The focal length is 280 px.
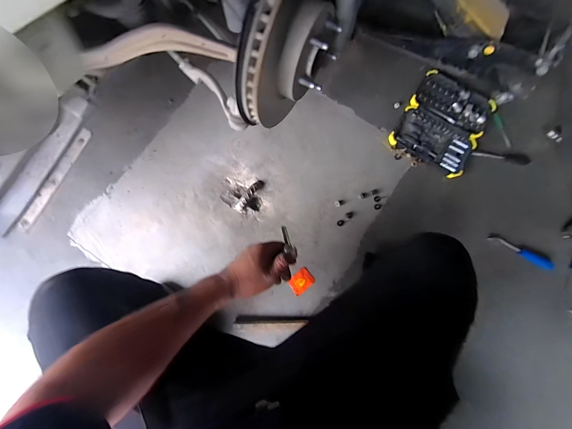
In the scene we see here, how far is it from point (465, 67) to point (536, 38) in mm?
234

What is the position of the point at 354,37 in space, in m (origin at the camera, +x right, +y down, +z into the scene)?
(0.247, -0.639, 1.018)

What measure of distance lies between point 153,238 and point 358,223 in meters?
0.638

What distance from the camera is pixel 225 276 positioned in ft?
1.420

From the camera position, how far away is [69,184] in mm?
870

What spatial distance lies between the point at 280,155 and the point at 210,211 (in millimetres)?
291

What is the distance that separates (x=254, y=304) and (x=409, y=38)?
3.412ft

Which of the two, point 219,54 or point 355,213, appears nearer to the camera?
point 219,54

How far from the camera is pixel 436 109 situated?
95.8 centimetres

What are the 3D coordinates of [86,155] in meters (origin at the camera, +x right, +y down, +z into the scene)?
(-0.617, -0.182, 0.872)

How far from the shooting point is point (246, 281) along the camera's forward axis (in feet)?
1.422

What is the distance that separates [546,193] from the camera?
93.0 centimetres

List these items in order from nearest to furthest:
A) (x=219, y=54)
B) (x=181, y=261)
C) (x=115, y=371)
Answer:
(x=115, y=371) < (x=219, y=54) < (x=181, y=261)

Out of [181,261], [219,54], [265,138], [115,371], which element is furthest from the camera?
[265,138]

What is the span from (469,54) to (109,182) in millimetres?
1235

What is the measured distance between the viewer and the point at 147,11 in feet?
1.905

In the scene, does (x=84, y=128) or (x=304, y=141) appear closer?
(x=84, y=128)

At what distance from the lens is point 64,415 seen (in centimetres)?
23.6

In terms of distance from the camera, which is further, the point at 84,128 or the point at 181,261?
the point at 181,261

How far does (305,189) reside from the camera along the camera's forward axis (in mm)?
914

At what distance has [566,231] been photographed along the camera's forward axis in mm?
917

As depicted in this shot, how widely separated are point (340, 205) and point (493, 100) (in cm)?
63.8

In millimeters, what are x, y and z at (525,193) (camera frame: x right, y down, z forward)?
(791, -68, 933)
